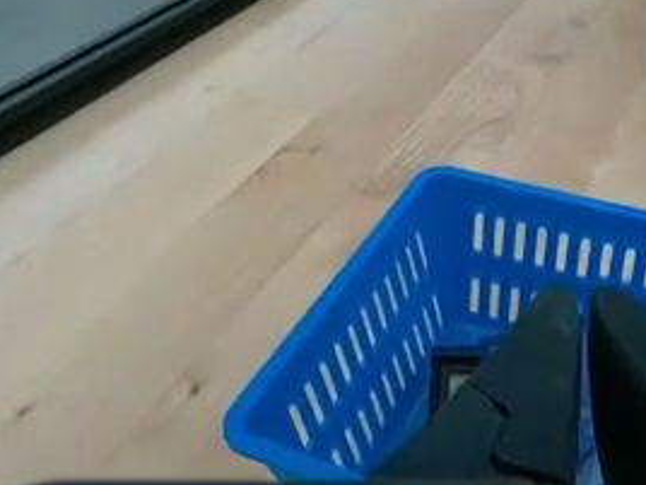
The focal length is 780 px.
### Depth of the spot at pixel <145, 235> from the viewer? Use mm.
Somewhere near 349 mm.

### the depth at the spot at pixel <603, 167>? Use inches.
It's about 13.6 in away.

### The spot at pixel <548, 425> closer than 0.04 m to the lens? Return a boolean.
false

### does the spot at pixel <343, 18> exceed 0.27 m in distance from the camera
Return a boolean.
true

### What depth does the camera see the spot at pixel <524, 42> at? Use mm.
It's roughly 449 mm from the lens.

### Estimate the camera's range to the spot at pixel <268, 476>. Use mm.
Its depth is about 249 mm.

